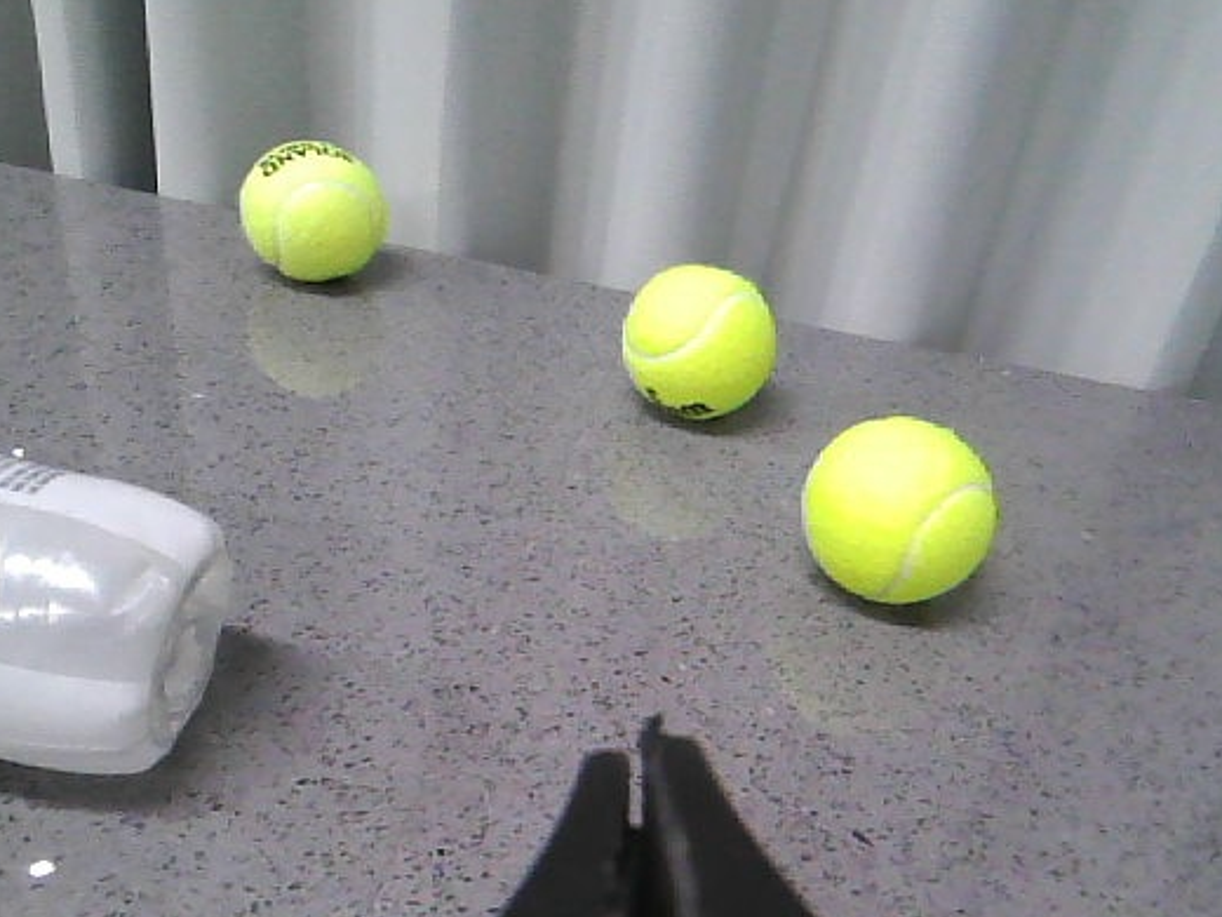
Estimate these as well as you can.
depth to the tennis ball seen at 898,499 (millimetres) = 390
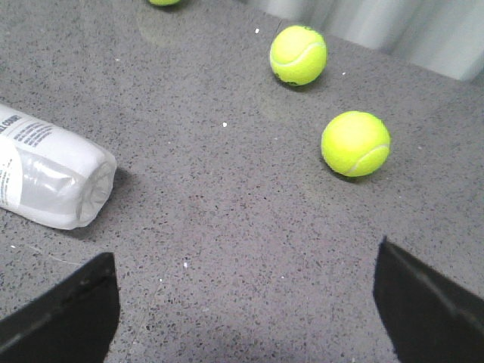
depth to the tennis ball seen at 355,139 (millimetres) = 359
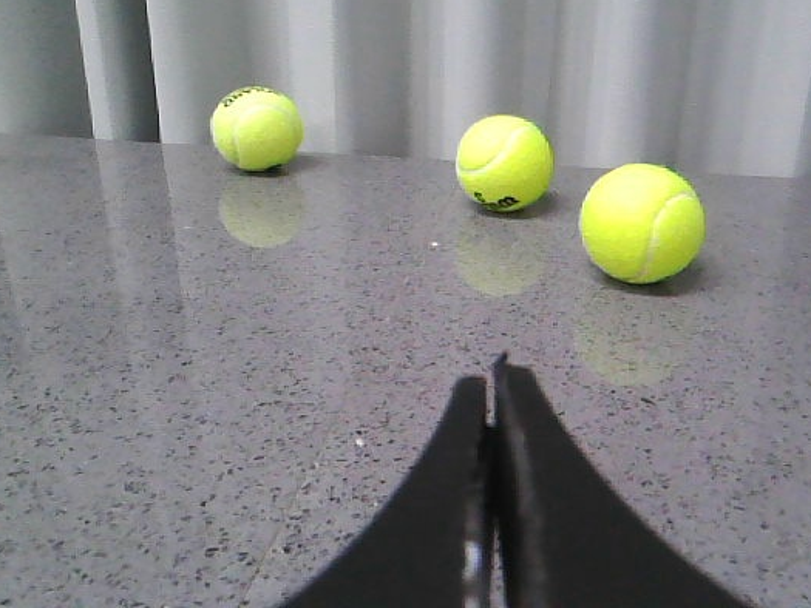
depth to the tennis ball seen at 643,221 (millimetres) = 395
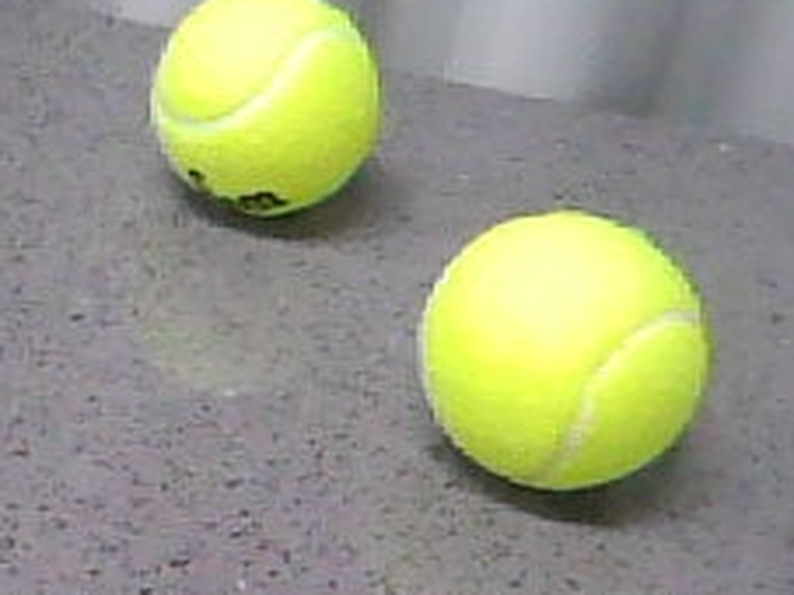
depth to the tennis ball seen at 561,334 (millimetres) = 391
